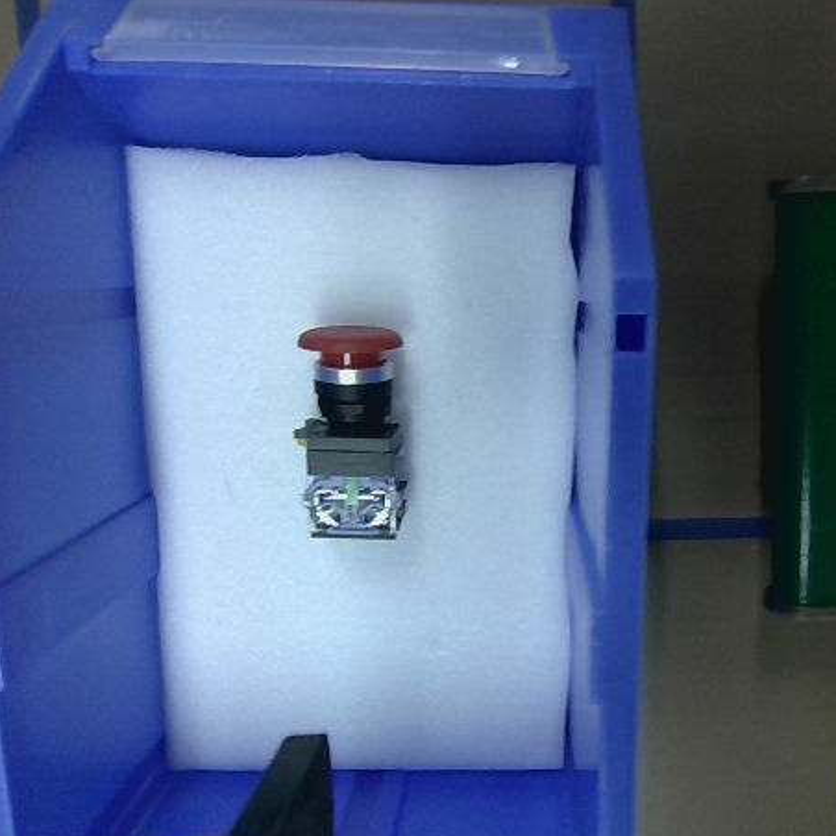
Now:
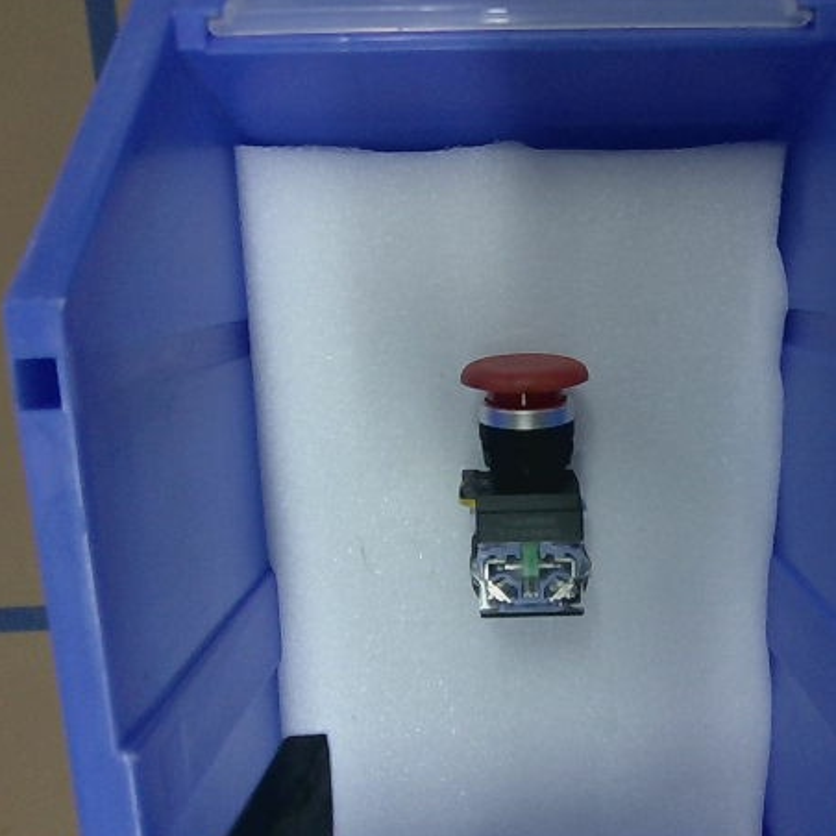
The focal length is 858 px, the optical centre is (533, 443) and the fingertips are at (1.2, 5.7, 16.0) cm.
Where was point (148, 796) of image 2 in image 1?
[8, 635]
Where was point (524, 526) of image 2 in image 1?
[346, 463]
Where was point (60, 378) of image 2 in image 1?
out of view
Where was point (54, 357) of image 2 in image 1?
out of view
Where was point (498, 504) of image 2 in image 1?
[325, 444]
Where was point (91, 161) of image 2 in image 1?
out of view
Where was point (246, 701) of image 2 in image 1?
[118, 594]
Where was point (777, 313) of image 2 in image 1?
[570, 303]
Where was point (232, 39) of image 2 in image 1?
[112, 63]
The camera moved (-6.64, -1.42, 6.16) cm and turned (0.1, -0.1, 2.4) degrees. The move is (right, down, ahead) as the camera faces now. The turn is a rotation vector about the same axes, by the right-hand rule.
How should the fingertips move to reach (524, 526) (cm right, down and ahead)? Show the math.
Match in image 1: (346, 463)
Lens distortion: small
With the camera's turn undone = (346, 463) rotated by (-0.1, 0.1, -2.4) degrees = (349, 472)
Parallax in x = 349 - 524 = -175 px
Pixels from centre = 349 - 533 = -184 px
Depth = (focal length * move right - pixels from centre * move ahead) / parallax = (858 * (-6.64) - (-184) * 6.16) / (-175) = (-5697.12 - (-1133.44)) / (-175) = -4563.68 / (-175) = 26.1 cm
Right of the camera = (x - centre x) * depth / focal length = (524 - 533) * 26.1 / 858 = -0.3 cm
Down from the camera = (y - centre y) * depth / focal length = (526 - 443) * 26.1 / 858 = 2.5 cm
From the fingertips = (right, down, depth) - fingertips = (-0.3, 2.5, 26.1) - (1.2, 5.7, 16.0) = (-1.5, -3.2, 10.1) cm
Would the fingertips close on that exact spot? no
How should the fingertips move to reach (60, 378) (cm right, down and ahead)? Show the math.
Match in image 1: out of view, so can't triangulate
Depth by eye ≈ 17.0 cm
Right of the camera = (x - centre x) * depth / focal length = (60 - 533) * 17.0 / 858 = -9.4 cm
Down from the camera = (y - centre y) * depth / focal length = (378 - 443) * 17.0 / 858 = -1.3 cm
From the fingertips = (right, down, depth) - fingertips = (-9.4, -1.3, 17.0) - (1.2, 5.7, 16.0) = (-10.6, -7.0, 1.0) cm
Would the fingertips close on that exact spot? no
